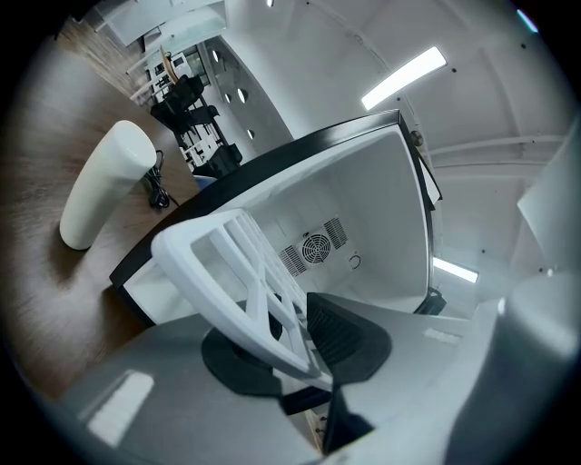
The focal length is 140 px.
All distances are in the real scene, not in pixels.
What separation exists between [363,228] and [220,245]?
1.139ft

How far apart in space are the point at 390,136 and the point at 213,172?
6.599 ft

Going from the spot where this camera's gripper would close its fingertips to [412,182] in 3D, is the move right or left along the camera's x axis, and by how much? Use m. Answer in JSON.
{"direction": "right", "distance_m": 0.173}

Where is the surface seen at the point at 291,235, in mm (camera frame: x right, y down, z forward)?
(-1, 14, 341)

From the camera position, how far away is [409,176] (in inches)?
6.31

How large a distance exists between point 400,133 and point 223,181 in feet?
0.753

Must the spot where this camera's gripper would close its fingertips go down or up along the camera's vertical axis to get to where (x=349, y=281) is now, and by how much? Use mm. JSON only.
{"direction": "down", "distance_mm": 110}

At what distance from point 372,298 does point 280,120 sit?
289.2 cm

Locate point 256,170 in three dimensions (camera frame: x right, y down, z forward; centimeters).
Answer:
(-3.0, -5.0, 10.7)

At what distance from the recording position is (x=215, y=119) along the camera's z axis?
1.824 m

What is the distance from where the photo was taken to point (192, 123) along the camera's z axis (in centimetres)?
147.4

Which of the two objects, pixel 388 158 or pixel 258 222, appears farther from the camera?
pixel 258 222

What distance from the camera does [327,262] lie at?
1.237ft

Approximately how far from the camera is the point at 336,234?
36.8cm

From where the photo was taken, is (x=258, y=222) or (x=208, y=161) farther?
(x=208, y=161)

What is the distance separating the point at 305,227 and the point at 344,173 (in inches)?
6.24

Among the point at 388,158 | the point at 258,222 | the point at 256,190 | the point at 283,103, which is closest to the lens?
the point at 256,190

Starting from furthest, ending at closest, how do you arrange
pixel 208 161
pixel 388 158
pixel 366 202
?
pixel 208 161, pixel 366 202, pixel 388 158

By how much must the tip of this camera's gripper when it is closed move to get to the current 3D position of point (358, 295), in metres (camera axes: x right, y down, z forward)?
(0.179, 0.133, 0.236)

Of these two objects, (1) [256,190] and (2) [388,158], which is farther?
(2) [388,158]

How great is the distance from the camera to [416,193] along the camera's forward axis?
165 mm

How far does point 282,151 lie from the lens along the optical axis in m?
0.108

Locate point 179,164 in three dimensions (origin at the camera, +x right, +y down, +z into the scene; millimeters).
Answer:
(-494, -286, 464)

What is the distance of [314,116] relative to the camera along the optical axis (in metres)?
2.105

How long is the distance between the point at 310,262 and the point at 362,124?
0.321 m

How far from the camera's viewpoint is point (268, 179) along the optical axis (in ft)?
0.363

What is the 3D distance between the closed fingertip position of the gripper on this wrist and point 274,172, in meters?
0.105
